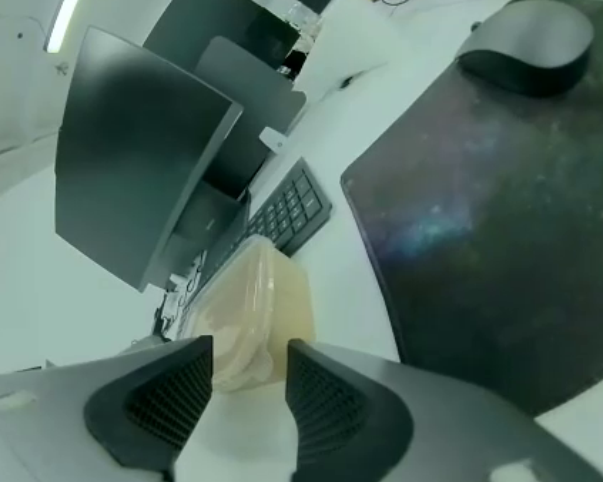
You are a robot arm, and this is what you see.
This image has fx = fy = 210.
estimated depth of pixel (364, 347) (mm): 112
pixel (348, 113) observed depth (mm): 262
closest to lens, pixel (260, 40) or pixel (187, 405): pixel (187, 405)
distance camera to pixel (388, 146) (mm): 168
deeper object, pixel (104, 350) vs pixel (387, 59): pixel (104, 350)
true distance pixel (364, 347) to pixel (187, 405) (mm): 95
